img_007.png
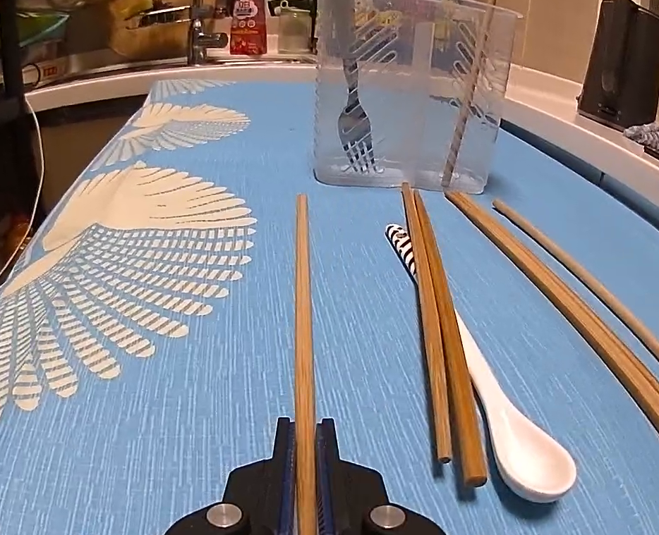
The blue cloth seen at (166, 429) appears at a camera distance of 4.9 inches.
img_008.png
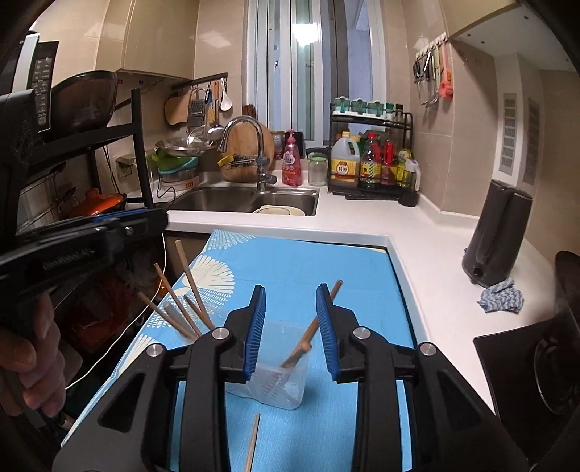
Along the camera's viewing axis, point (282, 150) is 43.3 inches out.
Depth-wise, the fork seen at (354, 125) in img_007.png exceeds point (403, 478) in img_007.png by 7.7 inches.
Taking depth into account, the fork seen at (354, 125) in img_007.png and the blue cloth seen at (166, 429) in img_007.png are 10.0 inches apart.
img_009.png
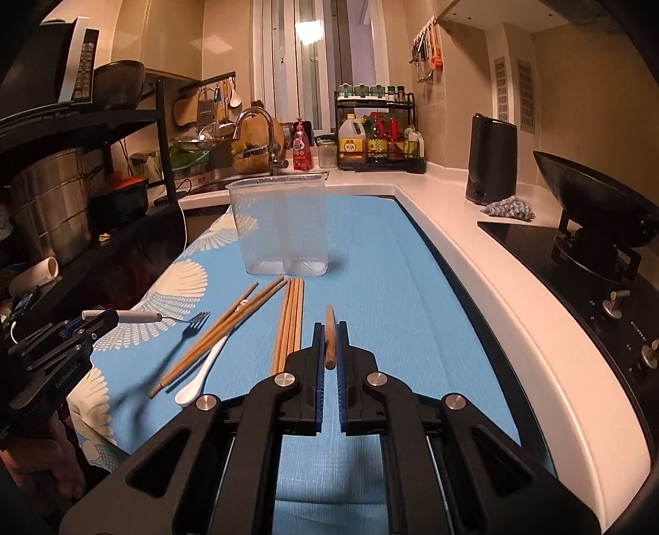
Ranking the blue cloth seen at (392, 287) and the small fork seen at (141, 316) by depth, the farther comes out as the blue cloth.
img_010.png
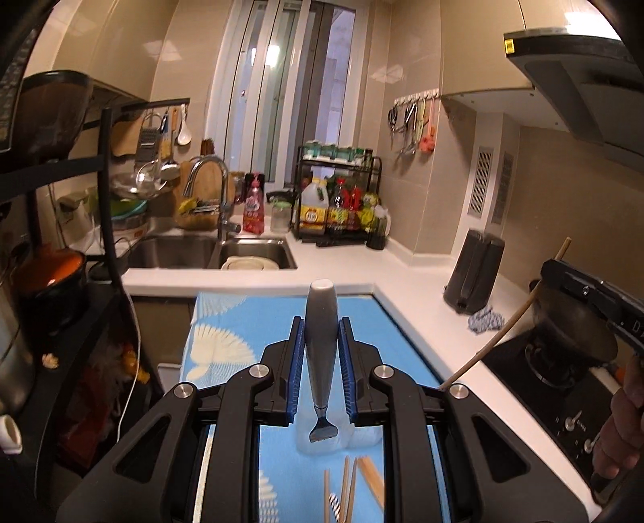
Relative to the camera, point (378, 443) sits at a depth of 13.2 inches.
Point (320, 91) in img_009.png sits 46.4 inches from the camera.
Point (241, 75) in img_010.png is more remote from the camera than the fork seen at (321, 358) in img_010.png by 33.3 inches.
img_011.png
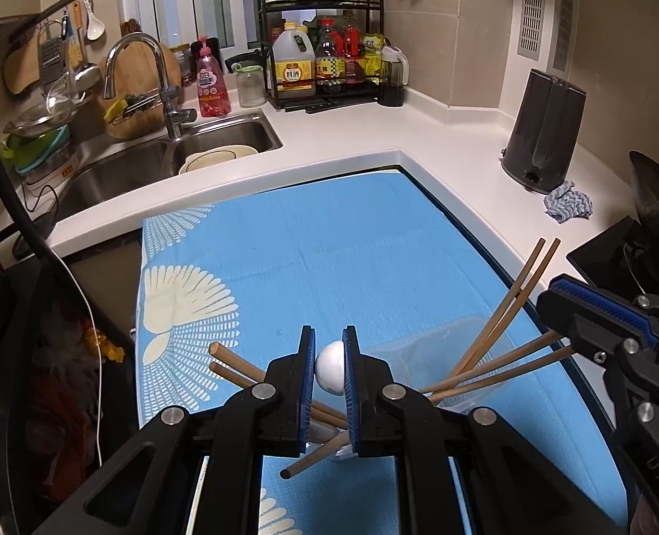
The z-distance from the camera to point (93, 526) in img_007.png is 3.5 inches.
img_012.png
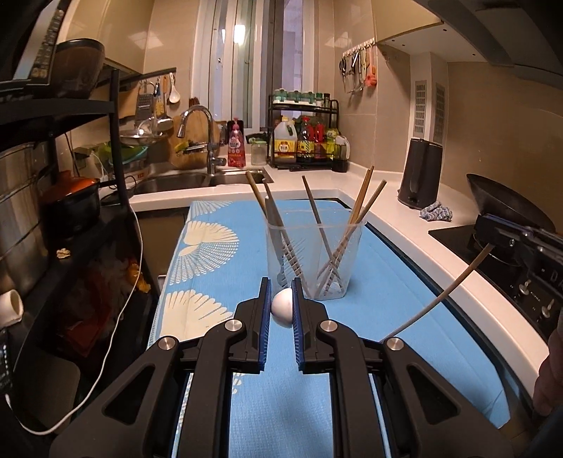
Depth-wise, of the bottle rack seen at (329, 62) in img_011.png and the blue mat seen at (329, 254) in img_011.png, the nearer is the blue mat.
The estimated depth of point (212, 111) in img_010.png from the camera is 38.5 inches.
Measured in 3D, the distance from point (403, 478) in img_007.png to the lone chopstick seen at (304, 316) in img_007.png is 3.3 inches.
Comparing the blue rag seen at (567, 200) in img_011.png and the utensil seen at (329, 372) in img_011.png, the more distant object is the blue rag.
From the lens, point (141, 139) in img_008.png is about 22.7 inches away.
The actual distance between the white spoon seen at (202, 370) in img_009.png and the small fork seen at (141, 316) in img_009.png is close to 3.4 inches.
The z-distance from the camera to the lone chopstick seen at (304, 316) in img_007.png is 7.1 inches.
